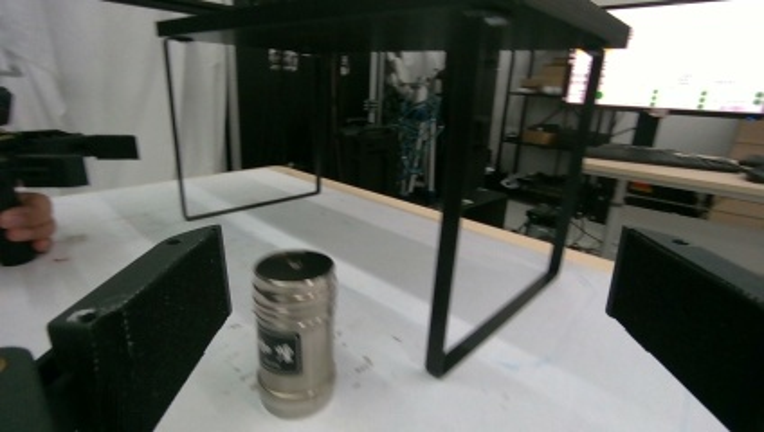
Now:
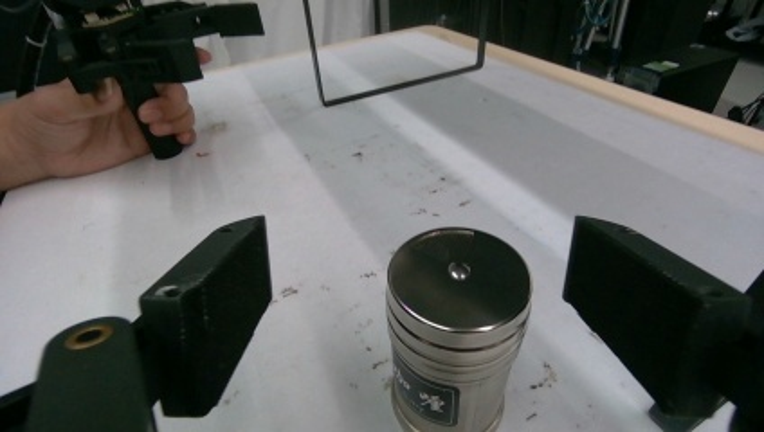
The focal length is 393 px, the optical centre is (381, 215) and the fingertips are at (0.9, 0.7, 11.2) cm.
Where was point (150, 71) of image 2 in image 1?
[40, 176]
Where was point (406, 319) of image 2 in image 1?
[264, 287]
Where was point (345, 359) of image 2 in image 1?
[218, 378]
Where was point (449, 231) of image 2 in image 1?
[290, 251]
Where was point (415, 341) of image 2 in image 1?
[271, 299]
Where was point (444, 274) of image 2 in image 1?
[287, 266]
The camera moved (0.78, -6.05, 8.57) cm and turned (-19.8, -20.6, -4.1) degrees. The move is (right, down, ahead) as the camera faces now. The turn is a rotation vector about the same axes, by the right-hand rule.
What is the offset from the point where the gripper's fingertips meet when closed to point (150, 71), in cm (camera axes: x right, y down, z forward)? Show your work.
Same point in image 1: (40, 176)
Lens distortion: small
Corrected for the turn = (40, 176) rotated by (19.8, 20.6, 4.1) degrees = (224, 33)
Disparity in x = 224 - 150 = 74 px
Pixels from centre = 224 - 381 = -157 px
Depth = (focal length · move right - pixels from centre · move ahead) / disparity = (393 · 0.78 - (-157) · 8.57) / 74 = (306.54 - (-1345.49)) / 74 = 1652.03 / 74 = 22.3 cm
Right of the camera ≈ -13.2 cm
Down from the camera ≈ -8.3 cm
Offset = (right, down, depth) - fingertips = (-13.2, -8.3, 22.3) - (0.9, 0.7, 11.2) = (-14.1, -9.0, 11.1) cm
If I closed now, would that point be between the fingertips? no
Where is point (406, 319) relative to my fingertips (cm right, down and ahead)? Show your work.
Same point in image 1: (264, 287)
Lens distortion: small
Corrected for the turn = (264, 287) rotated by (19.8, 20.6, 4.1) degrees = (410, 145)
Disparity in y = 145 - 319 = -174 px
Pixels from centre = 145 - 215 = -70 px
Depth = (focal length · move down - pixels from centre · move ahead) / disparity = (393 · (-6.05) - (-70) · 8.57) / (-174) = (-2377.65 - (-599.9)) / (-174) = -1777.75 / (-174) = 10.2 cm
Right of the camera = (x - centre x) · depth / focal length = (406 - 381) · 10.2 / 393 = 0.6 cm
Down from the camera = (y - centre y) · depth / focal length = (319 - 215) · 10.2 / 393 = 2.7 cm
Offset = (right, down, depth) - fingertips = (0.6, 2.7, 10.2) - (0.9, 0.7, 11.2) = (-0.3, 2.0, -1.0) cm
If I closed now, would that point be between the fingertips? maybe
